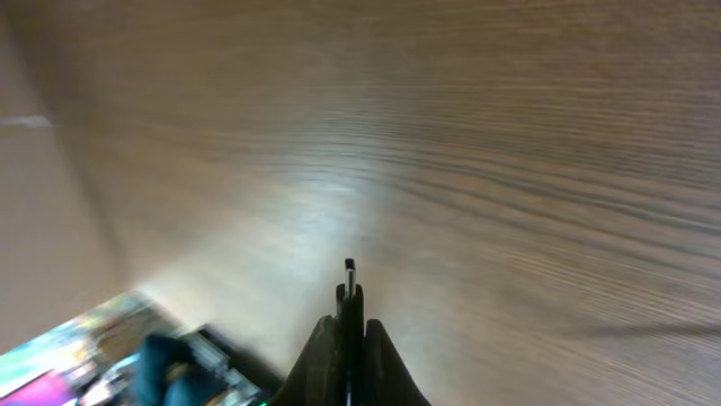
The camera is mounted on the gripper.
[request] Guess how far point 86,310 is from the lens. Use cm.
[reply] ~75.9 cm
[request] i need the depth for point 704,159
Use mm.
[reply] ~133 mm
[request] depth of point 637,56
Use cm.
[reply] ~13.3 cm
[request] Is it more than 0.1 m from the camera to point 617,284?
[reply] Yes
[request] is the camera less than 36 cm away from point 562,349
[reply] Yes
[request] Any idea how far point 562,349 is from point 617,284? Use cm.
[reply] ~5.5 cm
